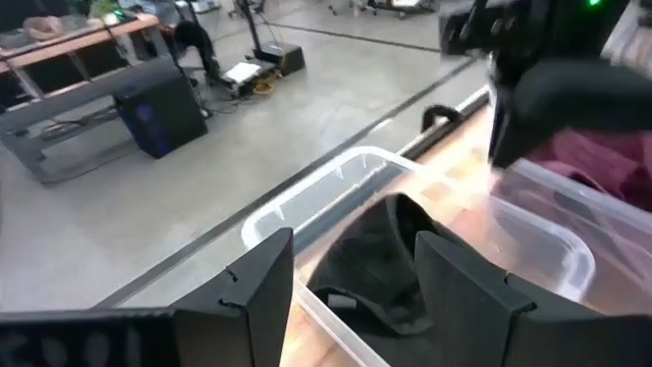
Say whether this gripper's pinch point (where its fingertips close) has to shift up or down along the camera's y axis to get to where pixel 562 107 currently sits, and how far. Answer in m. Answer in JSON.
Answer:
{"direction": "up", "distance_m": 0.060}

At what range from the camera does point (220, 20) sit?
4.209 m

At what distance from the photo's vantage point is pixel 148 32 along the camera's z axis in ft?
8.287

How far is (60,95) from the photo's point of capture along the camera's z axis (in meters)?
2.263

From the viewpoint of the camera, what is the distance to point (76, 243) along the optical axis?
1880 mm

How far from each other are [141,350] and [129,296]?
1.825 metres

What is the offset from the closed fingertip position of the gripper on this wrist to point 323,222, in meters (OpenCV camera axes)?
(-0.018, 0.033, 0.372)

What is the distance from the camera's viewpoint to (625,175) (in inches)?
13.08

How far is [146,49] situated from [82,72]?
0.512m

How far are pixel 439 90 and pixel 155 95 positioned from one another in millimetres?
2177

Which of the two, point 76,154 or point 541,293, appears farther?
point 76,154

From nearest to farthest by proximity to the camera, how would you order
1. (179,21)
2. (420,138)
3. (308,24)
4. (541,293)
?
(541,293)
(420,138)
(179,21)
(308,24)

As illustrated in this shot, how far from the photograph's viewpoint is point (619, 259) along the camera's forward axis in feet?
1.005

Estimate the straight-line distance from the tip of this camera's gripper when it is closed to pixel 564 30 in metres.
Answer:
0.200

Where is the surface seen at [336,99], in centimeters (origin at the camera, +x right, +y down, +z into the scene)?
(6.8, -75.5, 285.2)

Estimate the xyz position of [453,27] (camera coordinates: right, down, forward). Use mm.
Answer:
(82, -105, 215)

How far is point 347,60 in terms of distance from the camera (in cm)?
349.9

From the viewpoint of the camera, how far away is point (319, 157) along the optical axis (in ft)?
7.245

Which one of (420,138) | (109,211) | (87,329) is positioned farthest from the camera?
(109,211)

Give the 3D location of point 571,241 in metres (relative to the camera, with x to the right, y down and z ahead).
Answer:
(0.232, 0.052, 0.313)

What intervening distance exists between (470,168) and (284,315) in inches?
21.00

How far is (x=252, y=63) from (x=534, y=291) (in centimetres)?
366.3

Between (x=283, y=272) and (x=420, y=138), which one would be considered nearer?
(x=283, y=272)

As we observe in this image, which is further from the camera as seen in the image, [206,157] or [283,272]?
[206,157]

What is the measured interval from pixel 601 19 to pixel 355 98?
2.711 m

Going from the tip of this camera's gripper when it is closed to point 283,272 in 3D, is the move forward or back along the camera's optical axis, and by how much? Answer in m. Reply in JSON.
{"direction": "back", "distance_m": 0.023}

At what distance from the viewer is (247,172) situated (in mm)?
2188
